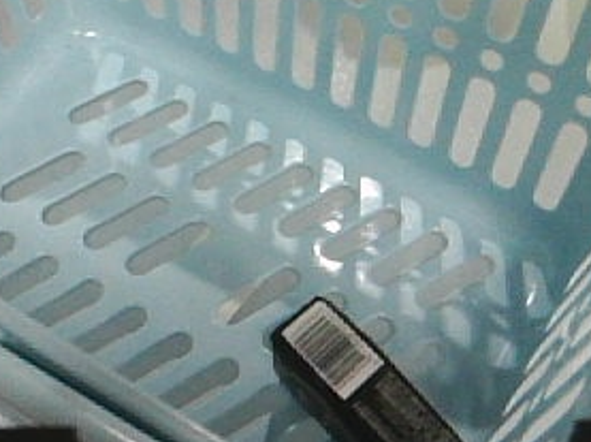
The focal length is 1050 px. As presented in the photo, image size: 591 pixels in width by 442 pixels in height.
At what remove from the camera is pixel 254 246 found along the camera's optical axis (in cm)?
43.5

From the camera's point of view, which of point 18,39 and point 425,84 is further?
point 18,39

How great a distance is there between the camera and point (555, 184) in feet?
1.337

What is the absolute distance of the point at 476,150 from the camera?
419 mm

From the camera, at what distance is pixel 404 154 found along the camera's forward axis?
446 millimetres

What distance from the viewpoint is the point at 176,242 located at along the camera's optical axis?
435mm

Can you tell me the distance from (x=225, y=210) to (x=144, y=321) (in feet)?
0.196

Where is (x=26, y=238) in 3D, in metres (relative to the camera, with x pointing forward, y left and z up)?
(0.435, 0.111, -0.007)

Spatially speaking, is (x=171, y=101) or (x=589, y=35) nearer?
(x=589, y=35)

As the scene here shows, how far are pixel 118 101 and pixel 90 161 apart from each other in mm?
33

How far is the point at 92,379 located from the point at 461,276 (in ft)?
0.789

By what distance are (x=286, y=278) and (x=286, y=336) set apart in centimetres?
7.4

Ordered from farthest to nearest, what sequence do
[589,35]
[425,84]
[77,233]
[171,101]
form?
[171,101] > [77,233] > [425,84] > [589,35]

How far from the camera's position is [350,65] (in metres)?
0.424

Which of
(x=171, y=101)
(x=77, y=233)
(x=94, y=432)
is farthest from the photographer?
(x=171, y=101)

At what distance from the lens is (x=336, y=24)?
40.9 cm

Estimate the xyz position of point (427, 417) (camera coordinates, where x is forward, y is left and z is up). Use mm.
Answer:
(344, -43, -64)

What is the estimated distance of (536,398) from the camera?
321mm

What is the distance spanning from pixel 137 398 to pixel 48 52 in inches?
11.53

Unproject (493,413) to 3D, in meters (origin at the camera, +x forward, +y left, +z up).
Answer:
(0.402, -0.076, -0.073)

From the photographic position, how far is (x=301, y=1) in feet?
1.344

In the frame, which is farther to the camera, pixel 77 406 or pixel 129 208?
pixel 129 208

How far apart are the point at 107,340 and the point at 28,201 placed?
7.4 cm
